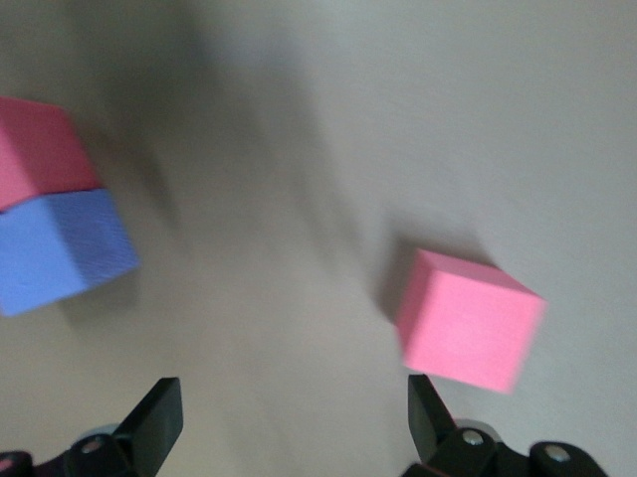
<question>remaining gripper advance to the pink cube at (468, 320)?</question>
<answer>4.6 centimetres</answer>
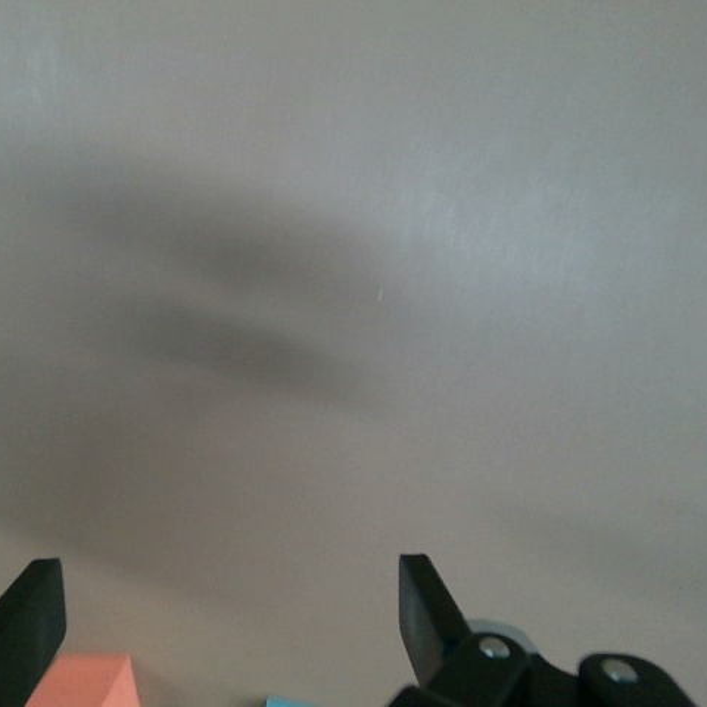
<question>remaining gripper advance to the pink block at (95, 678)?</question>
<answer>23.0 centimetres</answer>
